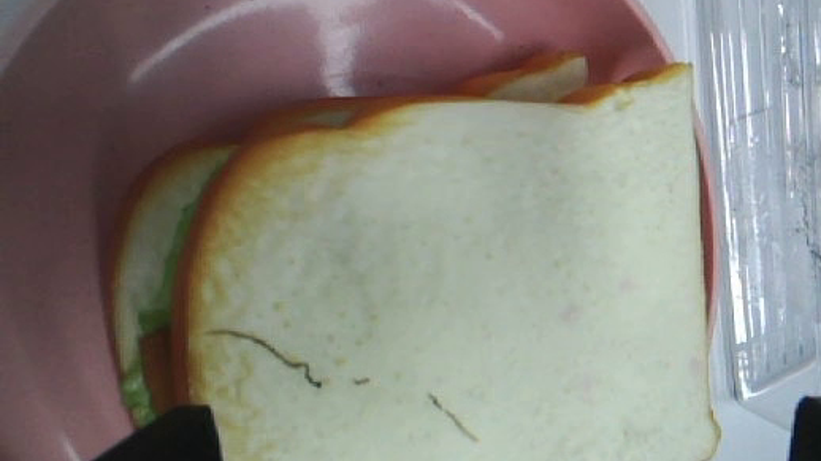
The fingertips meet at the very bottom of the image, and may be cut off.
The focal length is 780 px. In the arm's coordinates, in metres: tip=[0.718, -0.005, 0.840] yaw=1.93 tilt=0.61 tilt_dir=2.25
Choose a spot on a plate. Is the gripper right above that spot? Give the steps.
Plate: at (213, 16)
Where the gripper would land: (359, 362)
Error right in the image ≈ -0.015 m
Error up in the image ≈ 0.072 m
Image right, in the arm's axes = (cos(yaw), sin(yaw)) = (cos(1.93), sin(1.93)) = (-0.352, 0.936)
Image up, in the arm's axes = (-sin(yaw), cos(yaw)) = (-0.936, -0.352)
Move = error right × image right + error up × image up = -0.015 × (-0.352, 0.936) + 0.072 × (-0.936, -0.352) = (-0.062, -0.039) m
New position = tip + move = (0.718, -0.005) + (-0.062, -0.039) = (0.656, -0.044) m
Distance to move = √((-0.062)² + (-0.039)²) = 0.073 m
Lined up (within 0.02 m)? 0.073 ≥ 0.02, so no
